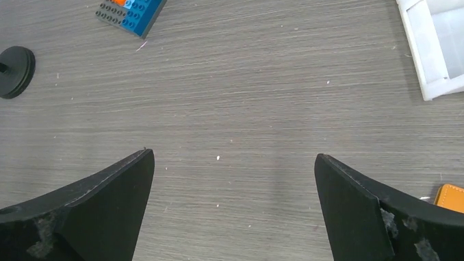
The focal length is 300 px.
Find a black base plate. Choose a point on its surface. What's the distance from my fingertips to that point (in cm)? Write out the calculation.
Where the fingertips would meet: pixel (231, 160), depth ≈ 14.9 cm
Black base plate: pixel (10, 81), depth ≈ 56.2 cm
Ahead = object depth - fingertip depth = 56.2 - 14.9 = 41.3 cm
Right of the fingertips ≈ -43.2 cm
Down from the fingertips ≈ -10.4 cm
Total distance = √(ahead² + right² + down²) = √(41.3² + (-43.2)² + (-10.4)²) = 60.7 cm
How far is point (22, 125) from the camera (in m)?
0.545
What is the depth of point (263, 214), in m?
0.361
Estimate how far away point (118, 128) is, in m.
0.468
